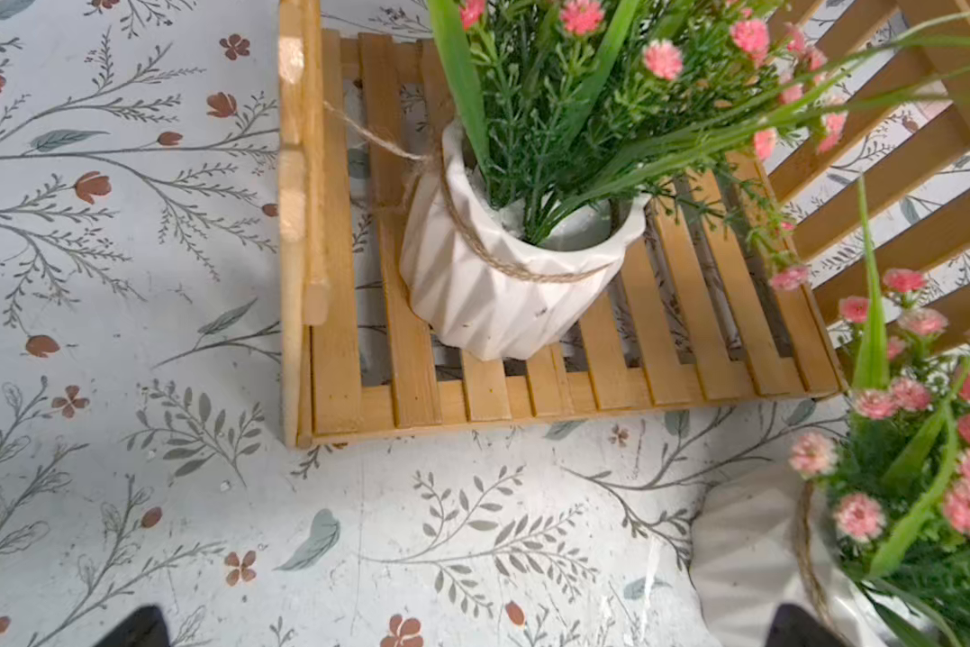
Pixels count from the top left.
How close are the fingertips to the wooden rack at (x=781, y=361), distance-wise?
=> 28.5cm
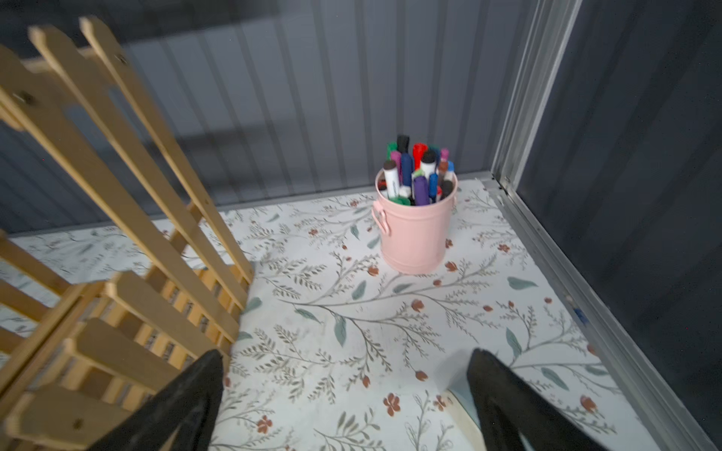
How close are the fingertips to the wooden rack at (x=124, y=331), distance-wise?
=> 19.0cm
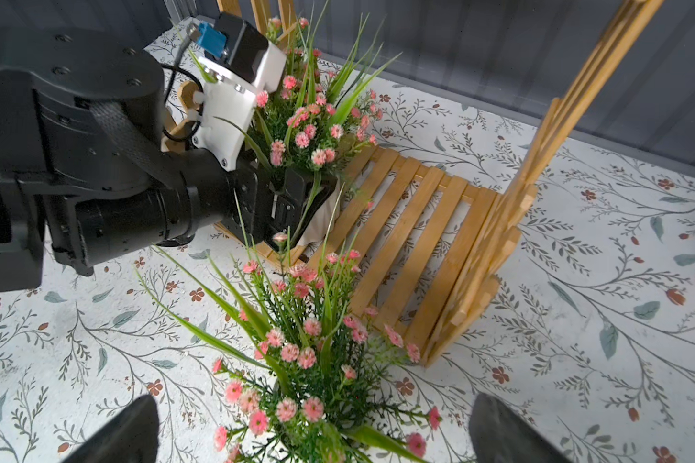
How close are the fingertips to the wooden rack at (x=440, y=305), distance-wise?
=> 26.7cm
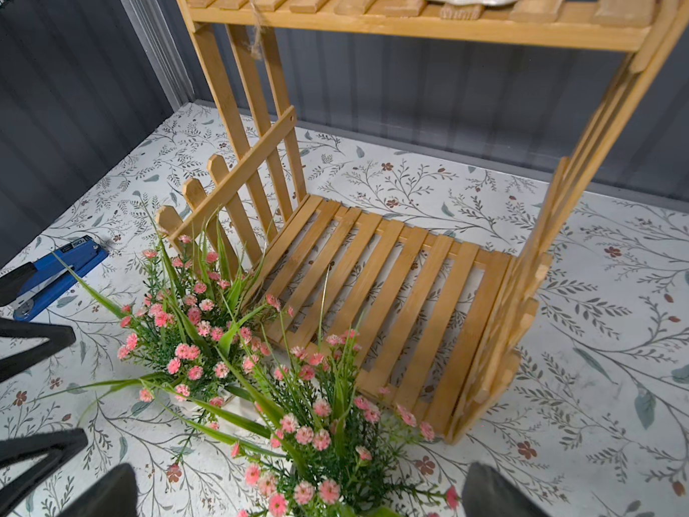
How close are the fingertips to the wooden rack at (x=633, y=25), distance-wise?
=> 21.4cm
